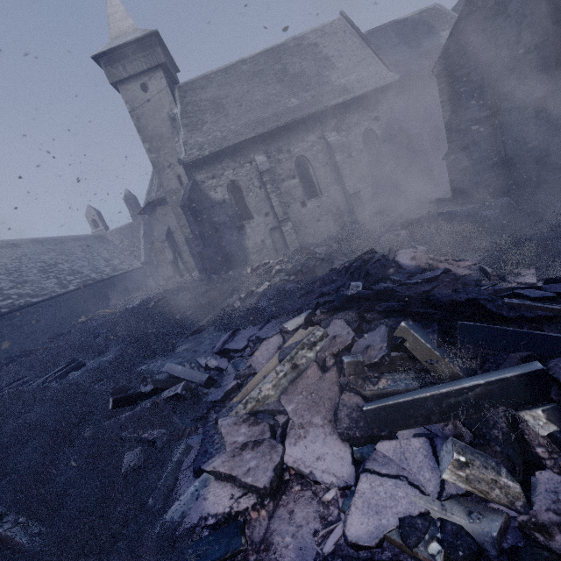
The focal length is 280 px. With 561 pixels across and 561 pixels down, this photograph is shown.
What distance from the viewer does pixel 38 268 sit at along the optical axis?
22.5m

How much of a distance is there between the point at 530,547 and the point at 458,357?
139cm

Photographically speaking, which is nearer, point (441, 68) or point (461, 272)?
point (461, 272)

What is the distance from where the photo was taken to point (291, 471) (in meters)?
2.60

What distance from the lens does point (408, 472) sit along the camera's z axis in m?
2.10

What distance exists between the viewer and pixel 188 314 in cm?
955

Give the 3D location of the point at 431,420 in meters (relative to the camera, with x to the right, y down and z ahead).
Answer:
(1.23, 1.14, 2.29)

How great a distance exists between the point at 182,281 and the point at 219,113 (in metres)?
11.4

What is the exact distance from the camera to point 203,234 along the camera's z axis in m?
16.7

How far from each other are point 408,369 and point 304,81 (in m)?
19.6

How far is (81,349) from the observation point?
34.1ft

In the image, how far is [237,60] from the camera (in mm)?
19359

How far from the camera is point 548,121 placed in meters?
7.49

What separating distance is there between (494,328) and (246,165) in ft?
54.2

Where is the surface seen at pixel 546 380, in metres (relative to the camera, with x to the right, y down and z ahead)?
(1.91, 0.72, 2.02)

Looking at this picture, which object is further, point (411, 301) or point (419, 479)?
point (411, 301)

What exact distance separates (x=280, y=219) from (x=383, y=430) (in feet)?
47.3

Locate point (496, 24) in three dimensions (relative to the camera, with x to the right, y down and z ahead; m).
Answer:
(6.09, -7.20, 7.90)

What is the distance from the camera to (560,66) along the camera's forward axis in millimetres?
7078

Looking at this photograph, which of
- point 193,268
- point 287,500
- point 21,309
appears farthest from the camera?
point 193,268

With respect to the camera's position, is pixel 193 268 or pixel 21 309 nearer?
pixel 21 309

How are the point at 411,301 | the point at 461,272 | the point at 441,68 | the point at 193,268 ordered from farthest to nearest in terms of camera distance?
the point at 193,268, the point at 441,68, the point at 461,272, the point at 411,301

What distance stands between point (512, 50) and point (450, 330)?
378 inches
